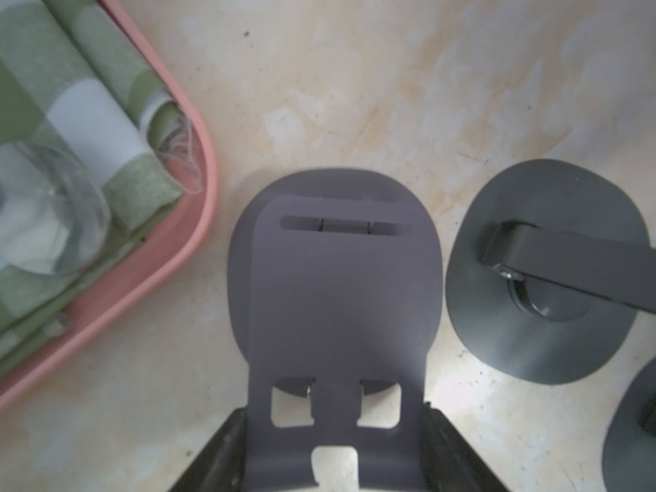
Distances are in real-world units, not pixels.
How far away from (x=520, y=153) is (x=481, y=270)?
0.145 ft

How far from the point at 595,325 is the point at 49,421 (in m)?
0.21

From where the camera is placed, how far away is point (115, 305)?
0.10m

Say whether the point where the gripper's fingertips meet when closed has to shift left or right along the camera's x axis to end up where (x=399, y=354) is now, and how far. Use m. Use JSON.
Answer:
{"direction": "right", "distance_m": 0.022}

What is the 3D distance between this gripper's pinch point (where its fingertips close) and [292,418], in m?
0.02

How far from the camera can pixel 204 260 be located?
10.1 centimetres

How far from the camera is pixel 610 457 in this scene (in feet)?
0.36

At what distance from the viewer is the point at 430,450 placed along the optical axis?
3.03 inches

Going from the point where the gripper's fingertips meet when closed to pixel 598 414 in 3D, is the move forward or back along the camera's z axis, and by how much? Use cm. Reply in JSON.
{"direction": "forward", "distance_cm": 1.9}

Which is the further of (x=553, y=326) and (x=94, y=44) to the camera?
(x=553, y=326)

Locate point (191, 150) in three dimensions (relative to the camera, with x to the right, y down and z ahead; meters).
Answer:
(-0.046, -0.030, 0.094)

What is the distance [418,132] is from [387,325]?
0.224 ft

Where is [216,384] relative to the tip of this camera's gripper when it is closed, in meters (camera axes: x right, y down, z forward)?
(-0.043, -0.006, 0.010)

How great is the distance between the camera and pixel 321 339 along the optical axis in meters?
0.08

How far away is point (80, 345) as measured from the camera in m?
0.09

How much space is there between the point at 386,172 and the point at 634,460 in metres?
0.15

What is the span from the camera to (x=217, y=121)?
0.10m

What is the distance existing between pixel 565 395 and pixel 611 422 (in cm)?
2.3

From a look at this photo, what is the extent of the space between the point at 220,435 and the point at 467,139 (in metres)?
0.12

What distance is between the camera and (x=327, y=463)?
0.10 m

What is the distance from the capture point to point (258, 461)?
7.9 cm

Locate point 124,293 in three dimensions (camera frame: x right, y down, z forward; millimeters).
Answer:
(-72, 16, 97)

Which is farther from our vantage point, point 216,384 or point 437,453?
point 216,384

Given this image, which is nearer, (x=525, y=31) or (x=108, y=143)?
(x=108, y=143)

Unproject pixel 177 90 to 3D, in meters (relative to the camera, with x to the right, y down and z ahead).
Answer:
(-0.048, -0.046, 0.090)
